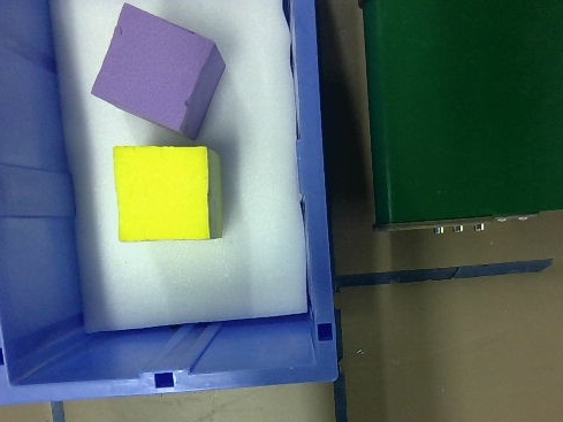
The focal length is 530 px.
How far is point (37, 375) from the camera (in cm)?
33.1
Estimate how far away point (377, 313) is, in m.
0.447
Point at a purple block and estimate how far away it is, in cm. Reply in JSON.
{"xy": [161, 71], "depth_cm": 33.9}
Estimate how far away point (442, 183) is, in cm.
36.5
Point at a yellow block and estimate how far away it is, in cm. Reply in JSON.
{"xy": [169, 186], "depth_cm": 34.4}
